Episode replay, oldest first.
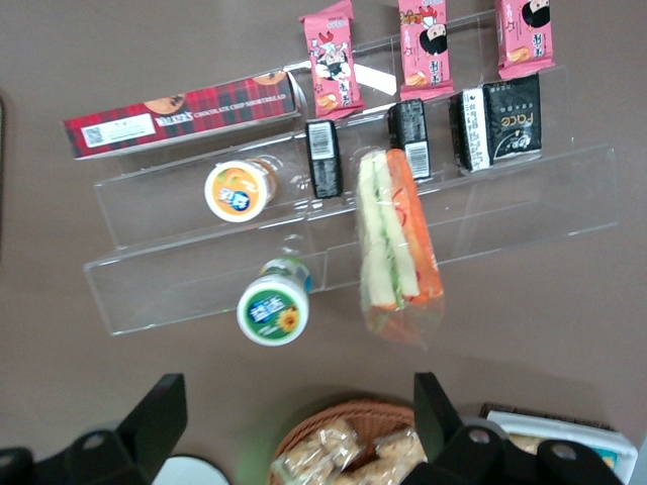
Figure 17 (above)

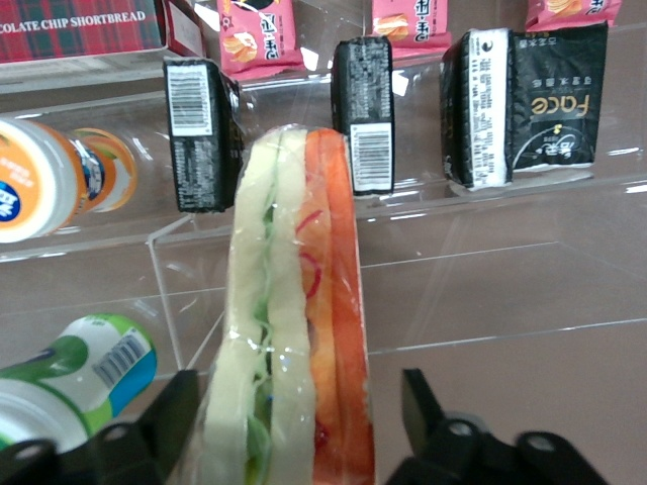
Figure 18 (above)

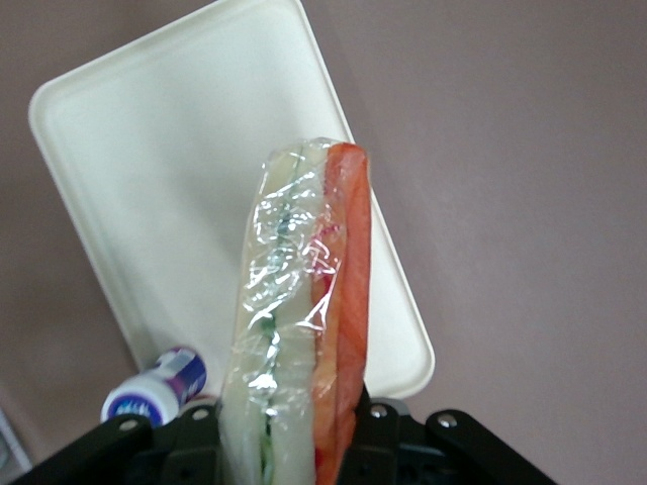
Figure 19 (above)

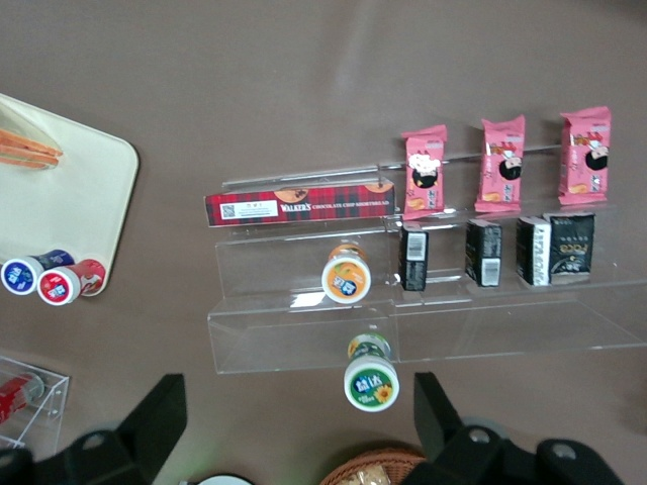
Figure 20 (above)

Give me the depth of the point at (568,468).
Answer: 3.3 inches.
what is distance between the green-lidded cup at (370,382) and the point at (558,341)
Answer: 13.8 inches.
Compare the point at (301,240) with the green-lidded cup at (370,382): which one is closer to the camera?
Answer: The green-lidded cup at (370,382).
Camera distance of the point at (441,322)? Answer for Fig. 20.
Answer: 24.0 inches.
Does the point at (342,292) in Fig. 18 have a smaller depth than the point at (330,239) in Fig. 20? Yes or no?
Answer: Yes.
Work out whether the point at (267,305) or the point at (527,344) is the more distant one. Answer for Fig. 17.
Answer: The point at (527,344).
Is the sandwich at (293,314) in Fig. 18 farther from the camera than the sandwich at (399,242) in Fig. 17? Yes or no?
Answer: No.
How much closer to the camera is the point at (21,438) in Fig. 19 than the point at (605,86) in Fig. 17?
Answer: 2.8 inches.
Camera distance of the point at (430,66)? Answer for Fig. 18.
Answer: 11.3 inches.
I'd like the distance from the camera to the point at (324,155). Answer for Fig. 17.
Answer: 14.3 inches.
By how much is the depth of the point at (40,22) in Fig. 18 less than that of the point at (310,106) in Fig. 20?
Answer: 14.4 inches.
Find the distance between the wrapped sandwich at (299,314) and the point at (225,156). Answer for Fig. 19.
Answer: 10.7 inches.
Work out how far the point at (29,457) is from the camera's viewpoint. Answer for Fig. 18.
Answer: 3.6 inches.
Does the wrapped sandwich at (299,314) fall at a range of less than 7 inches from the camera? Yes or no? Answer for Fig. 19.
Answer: Yes.
